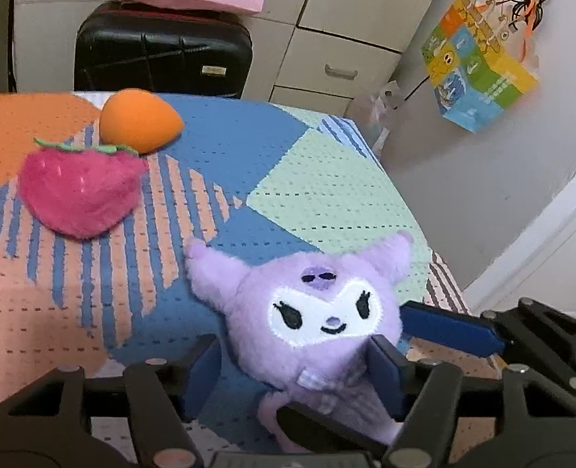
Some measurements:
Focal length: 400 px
1. Is the orange plush near 139,120 in excess of 30cm from the lens?
Nope
2. Looking at this photo, what's the depth of the spot at pixel 14,165? Report lengths in centimeters.
~19.6cm
3. Which is at less depth: the spot at pixel 351,274 or the spot at pixel 415,169?
The spot at pixel 351,274
4. i need the depth for the colourful bag near 478,62
Report lengths in centimeters.
~65.8cm
5. The orange plush near 139,120 to the black suitcase near 161,51, how far? Report lengths in centimeters.
~54.2cm
6. What is the distance between the purple plush doll near 322,315 and the patterned table cover near 15,293, measured point to point? Report lengths in centimeters.
~13.8cm
7. For this image, determine the depth of the purple plush doll near 322,315. Report lengths in centimeters.
~15.4cm
